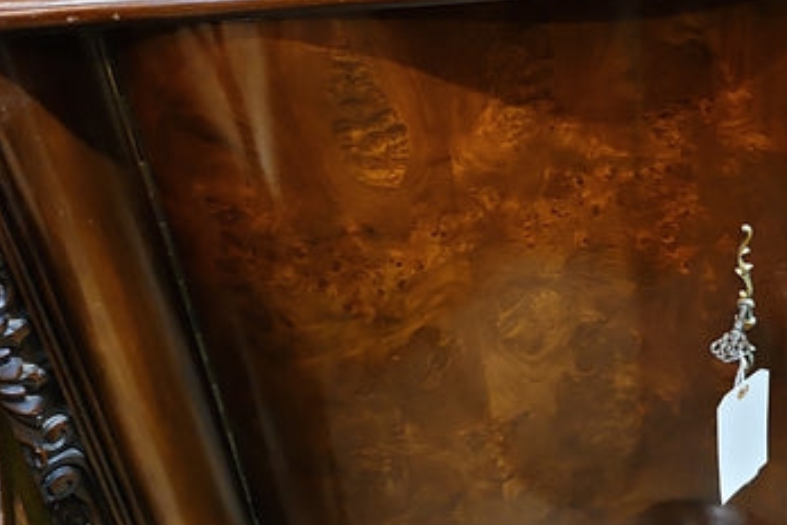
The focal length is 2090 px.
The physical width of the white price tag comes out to 5 cm.
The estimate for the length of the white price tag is 11 cm.
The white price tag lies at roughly 179 cm from the camera.
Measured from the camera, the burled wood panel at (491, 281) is 169 cm away.
